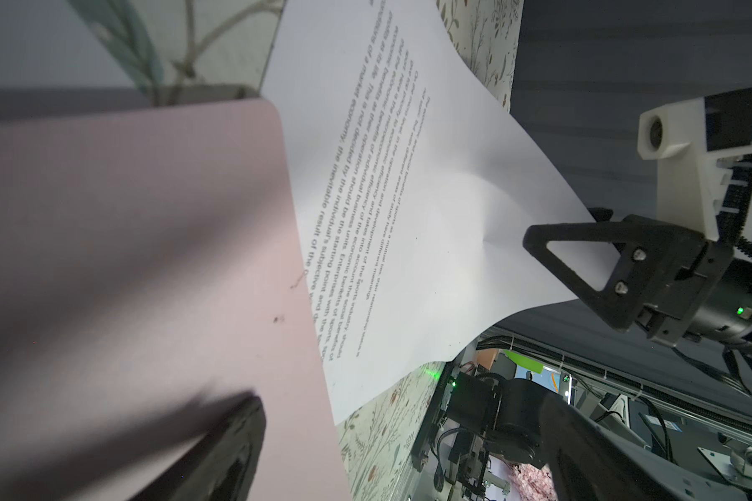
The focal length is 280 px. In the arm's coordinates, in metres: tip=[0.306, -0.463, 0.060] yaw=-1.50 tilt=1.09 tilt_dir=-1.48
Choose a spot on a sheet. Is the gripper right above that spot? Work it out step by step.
Sheet: at (421, 180)
Where the gripper would land: (299, 363)
Gap right in the picture ≈ 0.110 m
Gap up in the picture ≈ 0.046 m
Picture right, in the arm's axes = (cos(yaw), sin(yaw)) = (cos(-1.50), sin(-1.50)) = (0.071, -0.997)
Picture up, in the arm's axes = (-sin(yaw), cos(yaw)) = (0.997, 0.071)
Move = gap right * picture right + gap up * picture up = 0.110 * (0.071, -0.997) + 0.046 * (0.997, 0.071) = (0.054, -0.106) m
New position = tip + move = (0.306, -0.463) + (0.054, -0.106) = (0.360, -0.569) m
Distance to move = sqrt(0.054^2 + (-0.106)^2) = 0.119 m
Lined up (within 0.02 m)? 0.119 >= 0.02, so no
